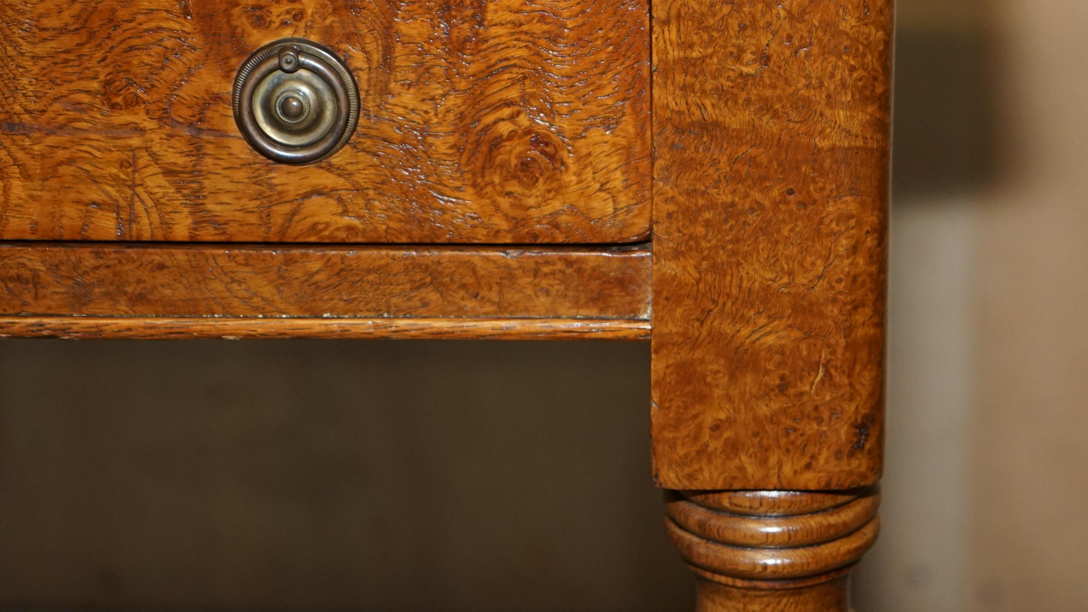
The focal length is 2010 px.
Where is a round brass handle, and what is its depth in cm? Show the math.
Location: (294, 102)
Edge pixels: (239, 67), (350, 137)
Size in the image = √((350 − 239)² + (137 − 67)²) = 131 px
Physical size ≈ 4.2 cm
Depth = focal length × physical size / size in the image = 2010 × 4.2 / 131 = 64.4 cm
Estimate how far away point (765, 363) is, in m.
0.647
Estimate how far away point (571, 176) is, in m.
0.647
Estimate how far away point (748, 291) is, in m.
0.643
